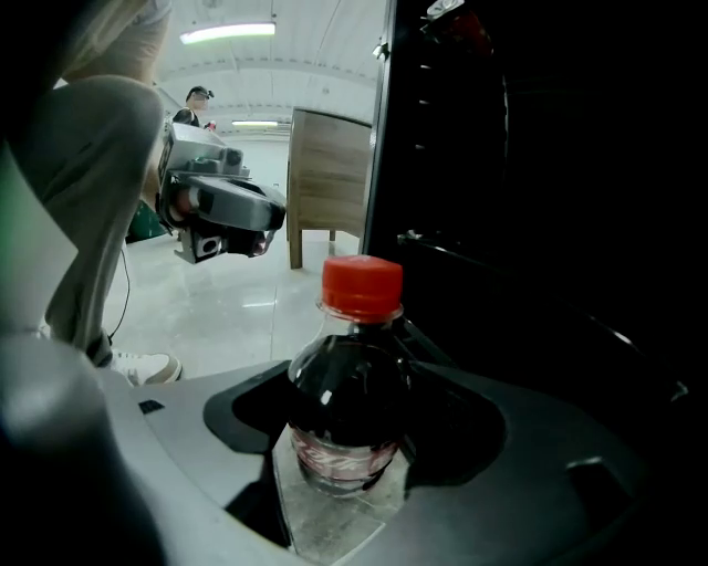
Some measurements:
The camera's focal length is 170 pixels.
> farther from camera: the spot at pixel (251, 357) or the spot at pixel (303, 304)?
spot at pixel (303, 304)
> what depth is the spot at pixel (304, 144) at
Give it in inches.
22.5
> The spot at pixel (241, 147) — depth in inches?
141.7
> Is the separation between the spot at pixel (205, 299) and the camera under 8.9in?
no
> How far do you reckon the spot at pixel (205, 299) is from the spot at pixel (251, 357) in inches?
13.3
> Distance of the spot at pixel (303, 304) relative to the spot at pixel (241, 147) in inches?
233.6
